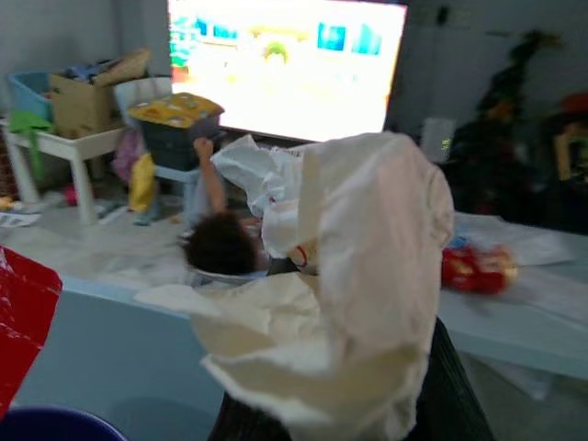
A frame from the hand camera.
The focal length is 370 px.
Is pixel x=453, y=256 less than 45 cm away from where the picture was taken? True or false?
False
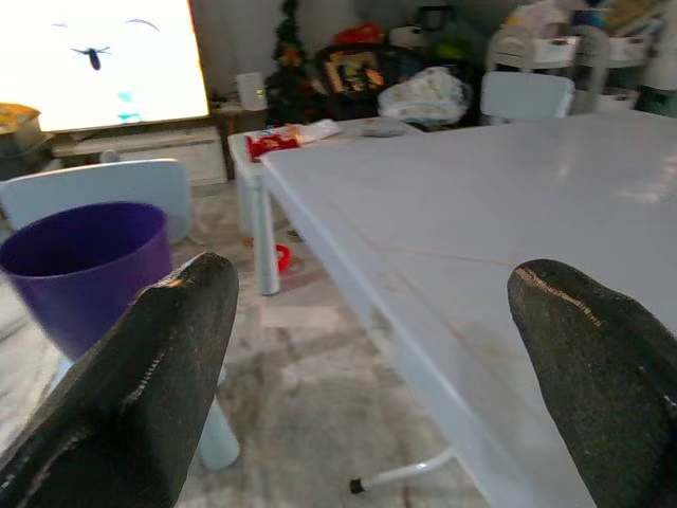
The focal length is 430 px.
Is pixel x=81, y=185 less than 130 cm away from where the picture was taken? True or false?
True
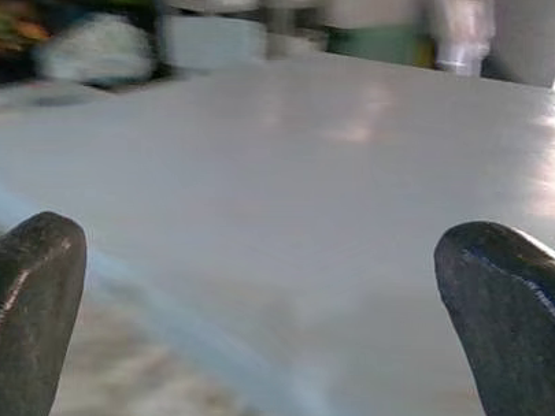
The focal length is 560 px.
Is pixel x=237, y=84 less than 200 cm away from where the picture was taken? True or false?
True
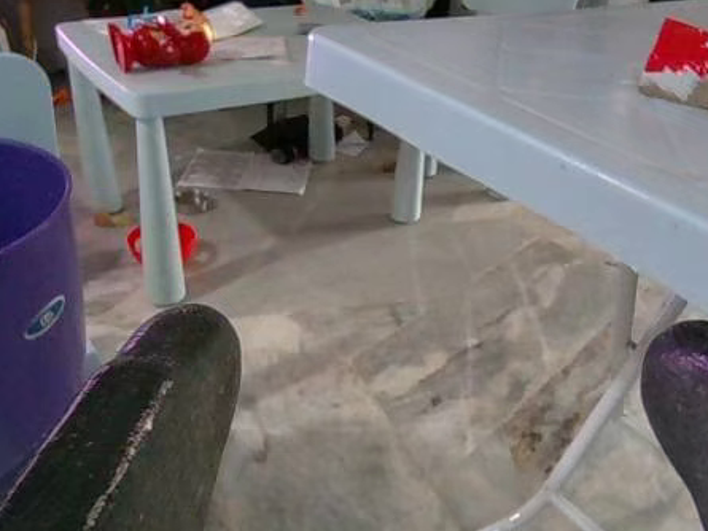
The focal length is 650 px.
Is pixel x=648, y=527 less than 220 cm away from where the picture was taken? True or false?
True
